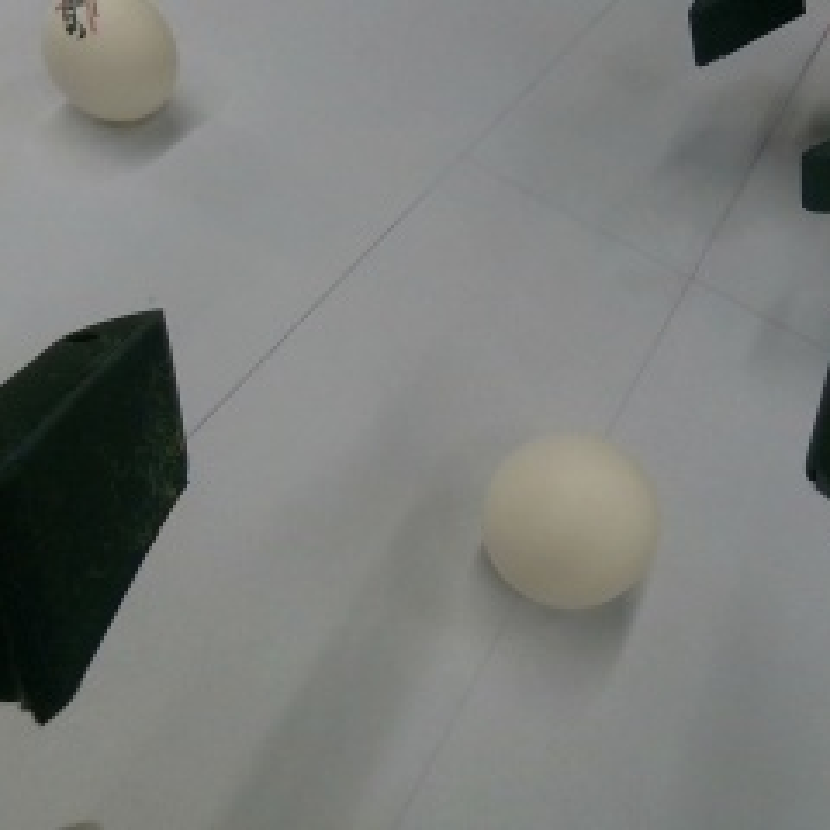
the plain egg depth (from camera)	0.158 metres.
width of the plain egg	0.039 metres.
